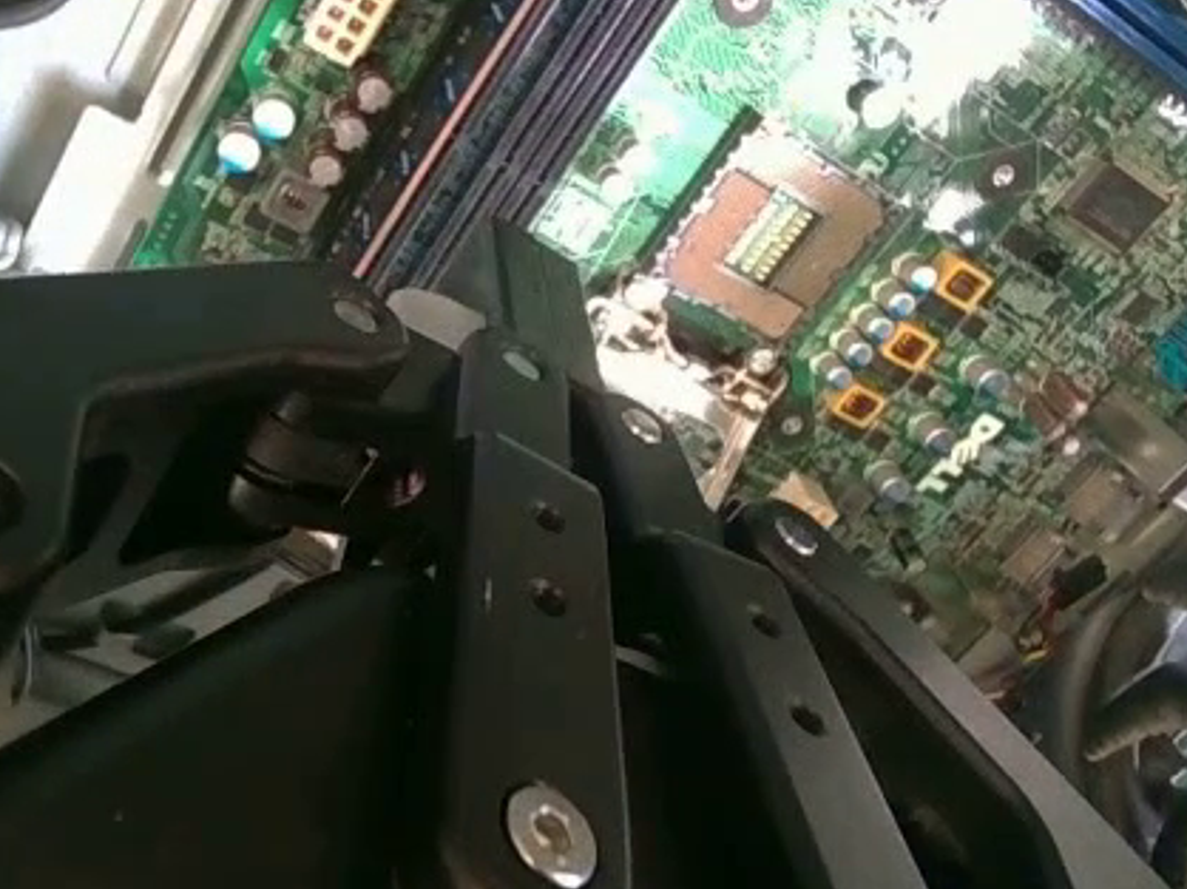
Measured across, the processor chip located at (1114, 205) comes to 1.5 cm.
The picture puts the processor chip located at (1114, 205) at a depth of 25.1 cm.
